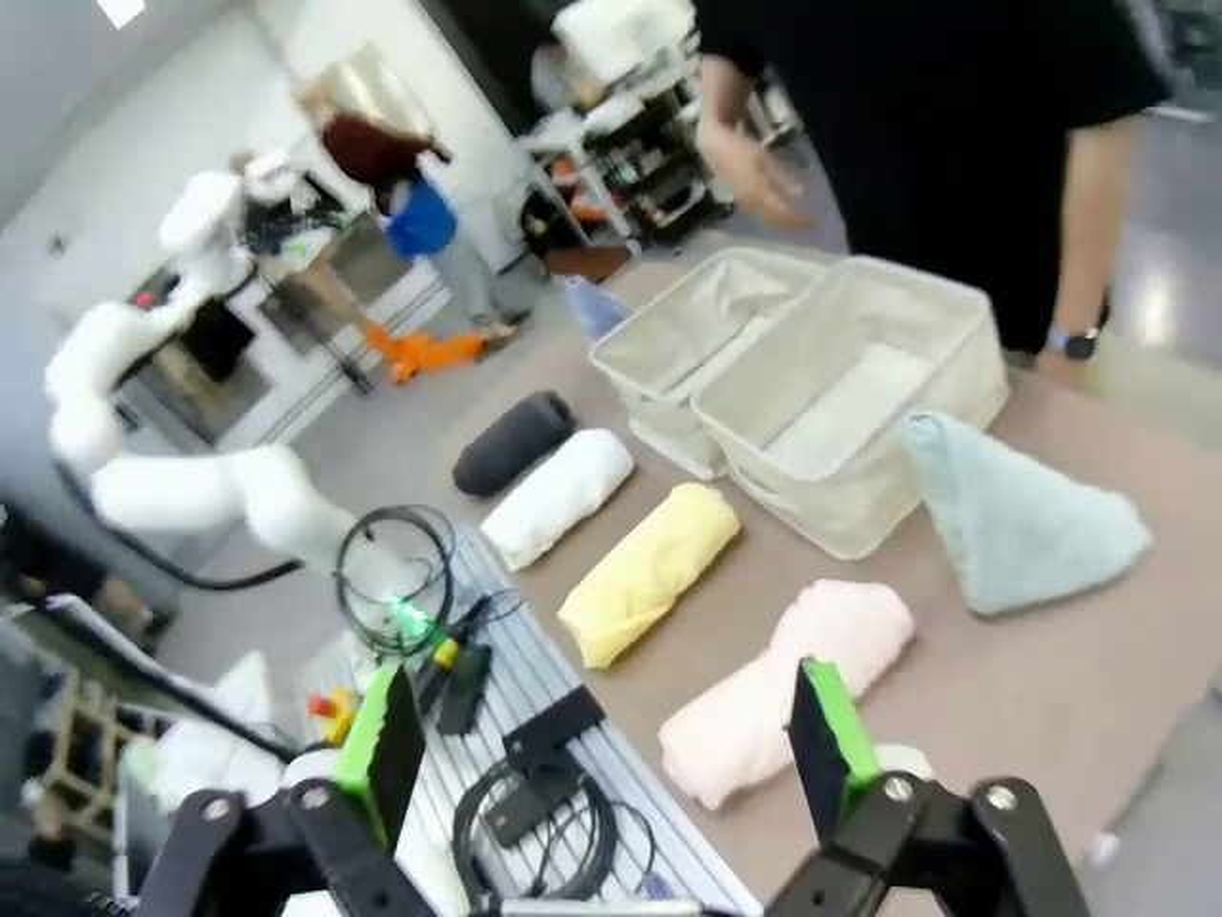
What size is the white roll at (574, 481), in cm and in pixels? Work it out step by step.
True span ≈ 20.5 cm
Endpoints: (499, 549), (618, 442)
Span in pixels = √((618 - 499)² + (549 - 442)²) = 160 px
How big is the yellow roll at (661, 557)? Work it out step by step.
True span ≈ 21.7 cm
Endpoints: (577, 642), (723, 496)
Span in pixels = √((723 - 577)² + (642 - 496)²) = 206 px
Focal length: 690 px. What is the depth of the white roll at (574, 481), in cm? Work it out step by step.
Depth = focal length × true span / span in pixels = 690 × 20.5 / 160 = 88.4 cm
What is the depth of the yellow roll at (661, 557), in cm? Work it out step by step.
Depth = focal length × true span / span in pixels = 690 × 21.7 / 206 = 72.7 cm
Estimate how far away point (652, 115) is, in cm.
307.4
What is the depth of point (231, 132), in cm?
342.0
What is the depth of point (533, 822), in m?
0.790
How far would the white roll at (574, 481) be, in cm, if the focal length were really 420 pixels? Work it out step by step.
Depth = focal length × true span / span in pixels = 420 × 20.5 / 160 = 53.8 cm
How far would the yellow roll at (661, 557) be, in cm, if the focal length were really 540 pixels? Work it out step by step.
Depth = focal length × true span / span in pixels = 540 × 21.7 / 206 = 56.9 cm
